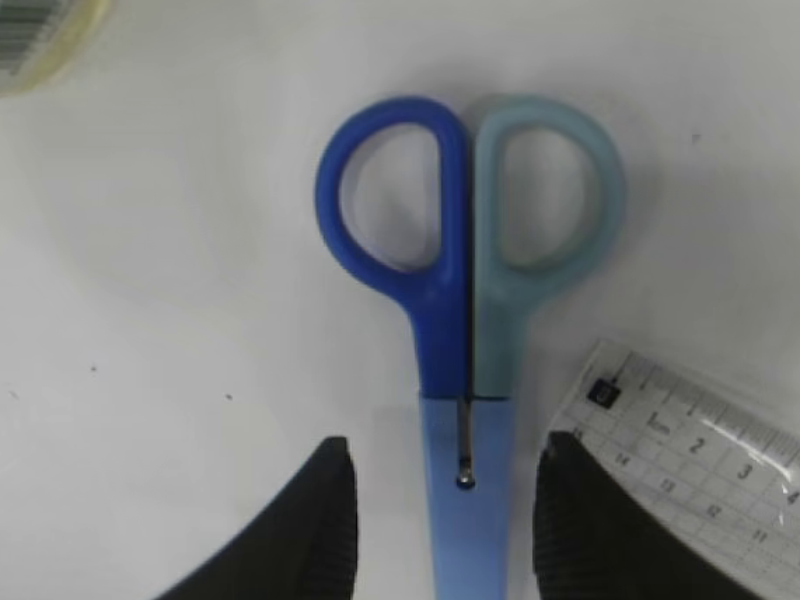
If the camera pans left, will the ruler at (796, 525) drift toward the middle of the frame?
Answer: no
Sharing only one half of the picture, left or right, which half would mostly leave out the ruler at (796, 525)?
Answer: left
